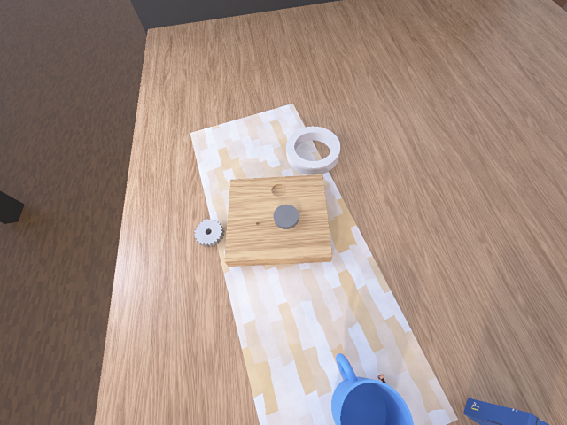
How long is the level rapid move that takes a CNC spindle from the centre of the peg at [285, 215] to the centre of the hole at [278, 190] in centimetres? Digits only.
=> 5.9
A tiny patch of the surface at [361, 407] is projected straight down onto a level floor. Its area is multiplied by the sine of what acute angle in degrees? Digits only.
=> 90
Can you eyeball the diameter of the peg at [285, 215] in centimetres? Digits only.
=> 4.3
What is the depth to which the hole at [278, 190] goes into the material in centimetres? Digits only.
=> 0.6
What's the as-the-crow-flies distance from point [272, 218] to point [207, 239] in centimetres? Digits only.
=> 11.9
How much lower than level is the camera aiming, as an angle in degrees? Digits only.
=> 62
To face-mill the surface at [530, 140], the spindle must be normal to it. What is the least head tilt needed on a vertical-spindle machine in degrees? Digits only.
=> 0
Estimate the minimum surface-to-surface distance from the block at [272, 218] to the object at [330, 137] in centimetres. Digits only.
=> 1.9
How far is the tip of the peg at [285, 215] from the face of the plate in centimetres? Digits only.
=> 1.0
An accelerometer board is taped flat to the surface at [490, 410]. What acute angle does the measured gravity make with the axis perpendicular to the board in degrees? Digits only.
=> 90
